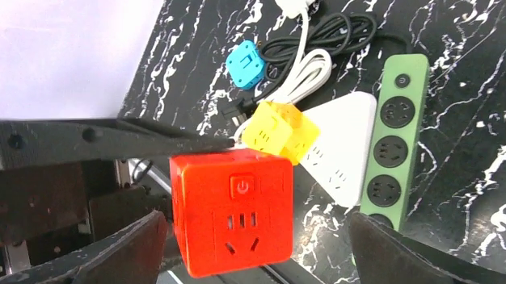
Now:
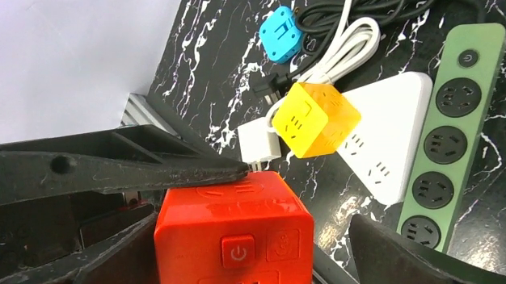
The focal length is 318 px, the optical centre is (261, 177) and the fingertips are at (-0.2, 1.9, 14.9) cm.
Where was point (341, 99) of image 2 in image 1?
[302, 116]
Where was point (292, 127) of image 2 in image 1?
[260, 140]
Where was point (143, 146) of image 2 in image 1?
[147, 128]
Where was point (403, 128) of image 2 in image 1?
[356, 138]
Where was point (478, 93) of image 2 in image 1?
[413, 108]
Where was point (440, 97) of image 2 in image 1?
[383, 112]
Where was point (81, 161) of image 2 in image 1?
[106, 132]
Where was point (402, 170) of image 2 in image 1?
[358, 175]
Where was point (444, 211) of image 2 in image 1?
[395, 208]
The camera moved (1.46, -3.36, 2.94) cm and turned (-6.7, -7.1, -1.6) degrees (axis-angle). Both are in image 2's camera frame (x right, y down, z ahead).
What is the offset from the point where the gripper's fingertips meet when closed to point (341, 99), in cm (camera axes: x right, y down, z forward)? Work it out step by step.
Match in image 1: (302, 116)
Lens distortion: small
Without the rotation = (302, 116) rotated by (6.7, 7.1, 1.6) degrees = (347, 76)
Parallax in y = 76 - 99 = -23 px
Pixels from centre = 76 - 177 = -101 px
Depth = (focal length × move down - pixels from centre × move ahead) / parallax = (318 × (-3.36) - (-101) × 2.94) / (-23) = (-1068.48 - (-296.94)) / (-23) = -771.54 / (-23) = 33.5 cm
Right of the camera = (x - centre x) × depth / focal length = (341 - 261) × 33.5 / 318 = 8.4 cm
Down from the camera = (y - centre y) × depth / focal length = (99 - 177) × 33.5 / 318 = -8.2 cm
From the fingertips = (right, down, depth) - fingertips = (8.4, -8.2, 33.5) - (-0.2, 1.9, 14.9) = (8.6, -10.1, 18.6) cm
Between the fingers? no
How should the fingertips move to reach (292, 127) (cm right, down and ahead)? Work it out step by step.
Match in image 1: (260, 140)
Lens distortion: small
Without the rotation = (260, 140) rotated by (6.7, 7.1, 1.6) degrees = (302, 102)
Parallax in y = 102 - 127 = -25 px
Pixels from centre = 102 - 177 = -75 px
Depth = (focal length × move down - pixels from centre × move ahead) / parallax = (318 × (-3.36) - (-75) × 2.94) / (-25) = (-1068.48 - (-220.5)) / (-25) = -847.98 / (-25) = 33.9 cm
Right of the camera = (x - centre x) × depth / focal length = (292 - 261) × 33.9 / 318 = 3.3 cm
Down from the camera = (y - centre y) × depth / focal length = (127 - 177) × 33.9 / 318 = -5.3 cm
From the fingertips = (right, down, depth) - fingertips = (3.3, -5.3, 33.9) - (-0.2, 1.9, 14.9) = (3.5, -7.2, 19.0) cm
Between the fingers? no
